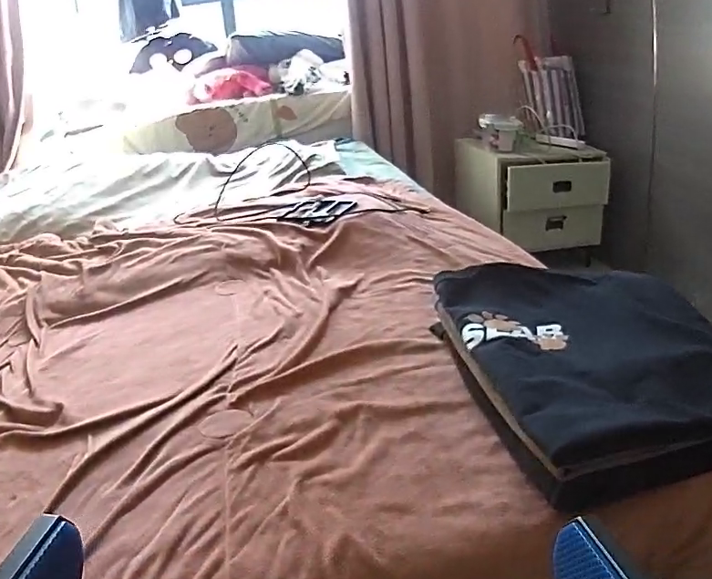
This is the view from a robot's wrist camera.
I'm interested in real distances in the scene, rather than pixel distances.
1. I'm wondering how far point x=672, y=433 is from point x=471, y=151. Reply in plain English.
The actual distance between point x=471, y=151 and point x=672, y=433 is close to 5.6ft.
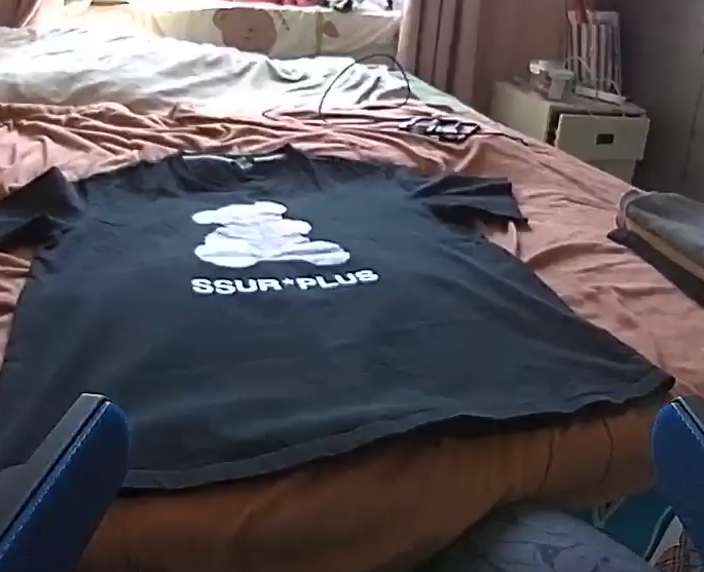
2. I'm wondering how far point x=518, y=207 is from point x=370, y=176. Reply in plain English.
The actual distance between point x=370, y=176 and point x=518, y=207 is close to 0.7ft.
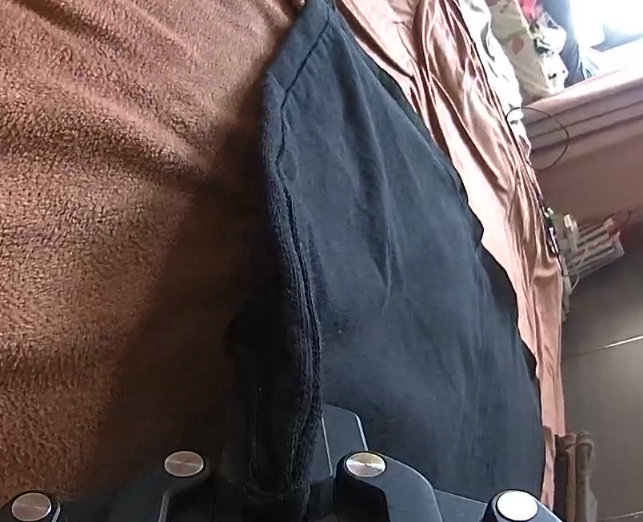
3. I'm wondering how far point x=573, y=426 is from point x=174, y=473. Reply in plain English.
The actual distance between point x=174, y=473 and point x=573, y=426 is close to 6.4ft.
